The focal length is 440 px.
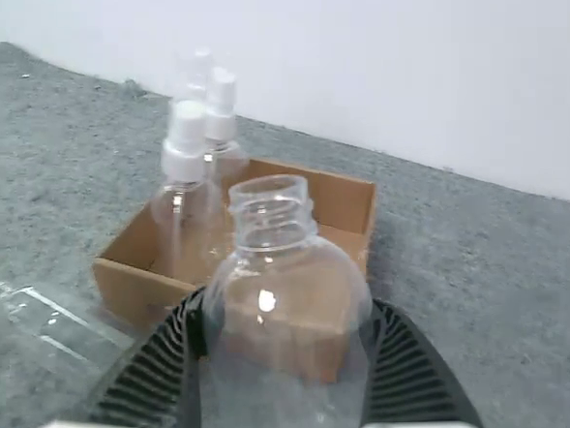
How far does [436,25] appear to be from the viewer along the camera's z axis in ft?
1.440

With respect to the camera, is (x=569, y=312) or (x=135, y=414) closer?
(x=135, y=414)

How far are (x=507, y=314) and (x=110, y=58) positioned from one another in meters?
0.598

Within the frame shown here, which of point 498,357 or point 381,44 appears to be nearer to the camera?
point 498,357

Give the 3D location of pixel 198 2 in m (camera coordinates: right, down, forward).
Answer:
(-0.103, -0.253, 0.528)

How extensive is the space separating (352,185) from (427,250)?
7.8 cm

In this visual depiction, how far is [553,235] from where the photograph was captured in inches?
14.28

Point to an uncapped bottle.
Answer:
(270, 224)

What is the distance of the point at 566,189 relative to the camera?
47.0 centimetres

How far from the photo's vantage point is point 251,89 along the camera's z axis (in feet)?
1.857

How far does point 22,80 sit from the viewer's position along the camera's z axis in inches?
22.82

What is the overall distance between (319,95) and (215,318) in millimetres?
459

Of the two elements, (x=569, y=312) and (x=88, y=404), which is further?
(x=569, y=312)

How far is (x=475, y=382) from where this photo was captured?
0.255 meters

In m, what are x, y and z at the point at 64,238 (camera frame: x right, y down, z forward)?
(-0.173, 0.019, 0.349)

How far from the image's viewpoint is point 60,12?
0.620 m

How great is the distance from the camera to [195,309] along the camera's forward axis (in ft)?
0.381

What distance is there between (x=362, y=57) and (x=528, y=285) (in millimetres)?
301
